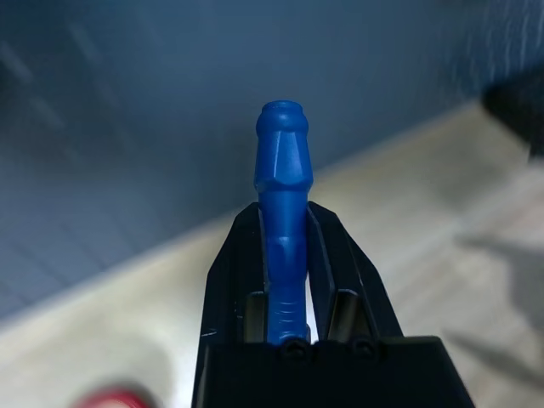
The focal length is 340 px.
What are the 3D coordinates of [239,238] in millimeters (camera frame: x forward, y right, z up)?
(105, -10, -10)

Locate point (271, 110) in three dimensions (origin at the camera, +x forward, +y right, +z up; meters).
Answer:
(0.124, 0.000, 0.035)

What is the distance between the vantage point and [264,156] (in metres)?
0.12

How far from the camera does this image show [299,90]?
22.3cm

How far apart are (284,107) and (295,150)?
1.7 centimetres

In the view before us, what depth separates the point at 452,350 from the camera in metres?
0.24

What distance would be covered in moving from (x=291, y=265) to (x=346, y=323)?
38mm

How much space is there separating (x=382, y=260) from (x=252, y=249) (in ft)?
0.67

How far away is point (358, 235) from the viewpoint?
0.950ft

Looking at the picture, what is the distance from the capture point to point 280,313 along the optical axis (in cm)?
12.4

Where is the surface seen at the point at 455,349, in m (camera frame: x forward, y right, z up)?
(0.236, 0.130, -0.102)

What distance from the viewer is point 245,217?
0.388ft

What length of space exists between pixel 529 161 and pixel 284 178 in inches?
13.56

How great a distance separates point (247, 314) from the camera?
85 millimetres

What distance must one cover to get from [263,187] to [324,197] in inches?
7.80

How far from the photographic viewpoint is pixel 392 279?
0.874 feet

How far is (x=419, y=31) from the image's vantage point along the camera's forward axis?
0.800 ft
